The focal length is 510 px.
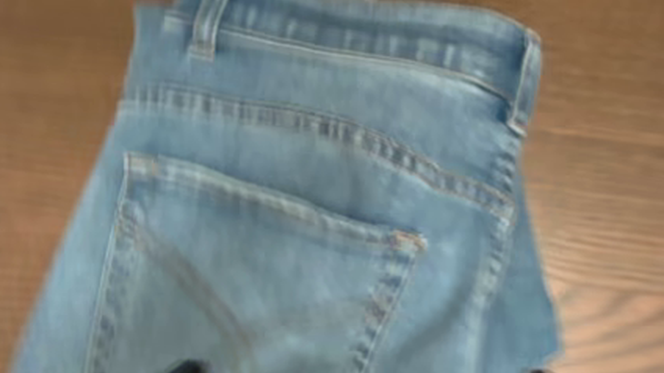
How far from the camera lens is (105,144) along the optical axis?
305 millimetres

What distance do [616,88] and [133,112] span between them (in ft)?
0.959

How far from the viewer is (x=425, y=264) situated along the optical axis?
0.920 feet

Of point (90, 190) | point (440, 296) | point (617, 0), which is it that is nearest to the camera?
point (440, 296)

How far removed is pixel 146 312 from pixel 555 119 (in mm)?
260

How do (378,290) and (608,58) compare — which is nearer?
(378,290)

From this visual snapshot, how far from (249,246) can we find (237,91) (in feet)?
0.309

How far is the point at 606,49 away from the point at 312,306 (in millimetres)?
240

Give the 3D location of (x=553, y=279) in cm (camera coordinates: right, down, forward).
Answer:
(12.5, 5.2, 27.6)

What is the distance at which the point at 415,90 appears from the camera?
30.7 centimetres

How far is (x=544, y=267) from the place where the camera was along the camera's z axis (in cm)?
27.8

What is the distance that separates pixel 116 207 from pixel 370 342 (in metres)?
0.161

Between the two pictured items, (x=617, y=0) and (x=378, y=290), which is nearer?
(x=378, y=290)

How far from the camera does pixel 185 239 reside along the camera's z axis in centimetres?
28.9

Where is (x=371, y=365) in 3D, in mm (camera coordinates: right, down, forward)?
(22, 96, 268)

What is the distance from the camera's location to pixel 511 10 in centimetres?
32.0

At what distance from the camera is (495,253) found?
11.04 inches

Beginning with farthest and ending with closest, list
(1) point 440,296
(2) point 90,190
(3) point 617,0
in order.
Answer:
(3) point 617,0 > (2) point 90,190 > (1) point 440,296

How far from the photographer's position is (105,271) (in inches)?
11.25

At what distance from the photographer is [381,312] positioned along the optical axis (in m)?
0.275

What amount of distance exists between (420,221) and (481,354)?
0.080 m

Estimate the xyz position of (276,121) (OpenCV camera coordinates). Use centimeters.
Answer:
(-3.2, -3.8, 30.5)
